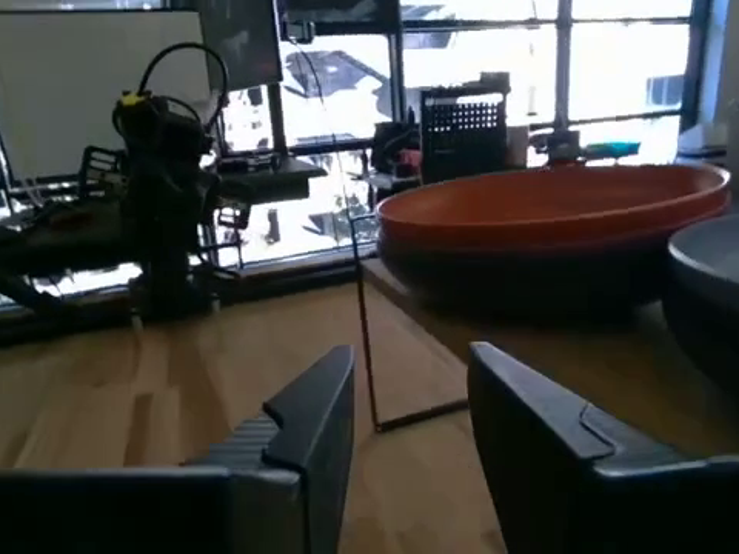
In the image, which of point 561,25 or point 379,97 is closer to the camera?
point 379,97

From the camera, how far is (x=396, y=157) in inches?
109.47

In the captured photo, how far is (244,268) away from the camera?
890 millimetres

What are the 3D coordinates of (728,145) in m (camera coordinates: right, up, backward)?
(3.130, 1.146, -4.317)

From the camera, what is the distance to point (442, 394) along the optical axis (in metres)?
0.471

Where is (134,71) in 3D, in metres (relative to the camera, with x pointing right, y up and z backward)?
(-1.361, 1.192, -2.864)

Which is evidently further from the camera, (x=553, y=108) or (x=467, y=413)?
(x=553, y=108)

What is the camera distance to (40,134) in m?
2.771

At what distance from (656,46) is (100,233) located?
5113 millimetres

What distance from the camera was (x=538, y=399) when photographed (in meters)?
0.076

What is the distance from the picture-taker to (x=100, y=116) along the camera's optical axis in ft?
9.346

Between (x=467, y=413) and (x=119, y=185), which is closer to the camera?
(x=467, y=413)

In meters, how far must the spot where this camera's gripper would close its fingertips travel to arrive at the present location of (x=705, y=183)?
0.267

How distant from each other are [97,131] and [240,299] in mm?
2670

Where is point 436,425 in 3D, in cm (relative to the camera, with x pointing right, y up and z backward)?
(5.7, -12.7, -42.5)

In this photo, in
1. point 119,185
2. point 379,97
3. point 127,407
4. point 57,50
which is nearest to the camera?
point 127,407

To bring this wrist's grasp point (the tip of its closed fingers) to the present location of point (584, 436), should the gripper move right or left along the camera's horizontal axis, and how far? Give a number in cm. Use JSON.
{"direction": "right", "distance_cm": 1.8}

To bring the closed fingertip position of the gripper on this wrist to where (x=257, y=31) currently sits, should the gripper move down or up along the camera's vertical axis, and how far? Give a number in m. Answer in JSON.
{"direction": "up", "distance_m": 0.576}

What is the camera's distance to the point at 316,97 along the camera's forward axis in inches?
143.84

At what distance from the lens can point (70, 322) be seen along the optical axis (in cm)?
67.4

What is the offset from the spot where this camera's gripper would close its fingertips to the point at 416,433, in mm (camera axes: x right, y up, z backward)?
(30, -112, -308)

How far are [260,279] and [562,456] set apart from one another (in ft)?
2.482

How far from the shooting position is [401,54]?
149.93 inches

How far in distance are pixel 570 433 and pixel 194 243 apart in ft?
2.298

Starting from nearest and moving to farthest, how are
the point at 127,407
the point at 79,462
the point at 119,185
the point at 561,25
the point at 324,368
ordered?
the point at 324,368
the point at 79,462
the point at 127,407
the point at 119,185
the point at 561,25

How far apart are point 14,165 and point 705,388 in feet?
11.164

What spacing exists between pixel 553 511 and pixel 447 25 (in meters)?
4.369
